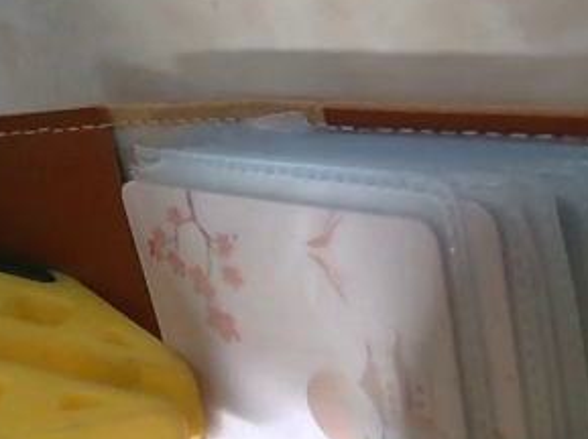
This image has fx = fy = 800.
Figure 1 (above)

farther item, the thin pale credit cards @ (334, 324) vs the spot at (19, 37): The spot at (19, 37)
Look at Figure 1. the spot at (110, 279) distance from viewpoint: 14 cm
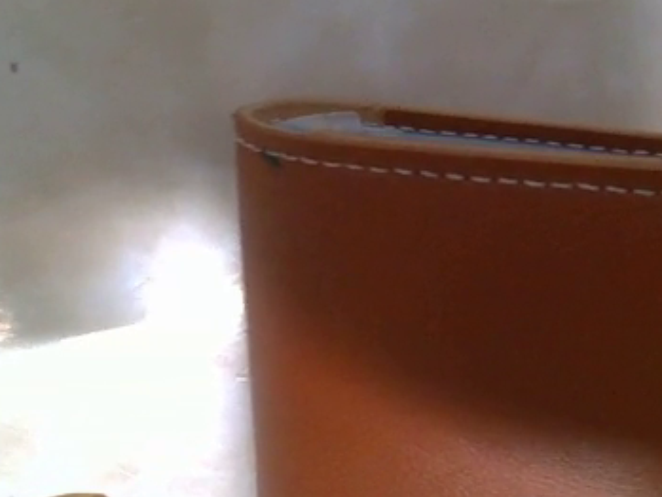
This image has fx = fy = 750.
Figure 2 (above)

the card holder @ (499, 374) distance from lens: 9 cm
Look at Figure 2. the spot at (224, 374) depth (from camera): 13 cm
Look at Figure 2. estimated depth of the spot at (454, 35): 11 cm
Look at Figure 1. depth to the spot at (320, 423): 11 cm
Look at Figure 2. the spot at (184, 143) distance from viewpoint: 11 cm
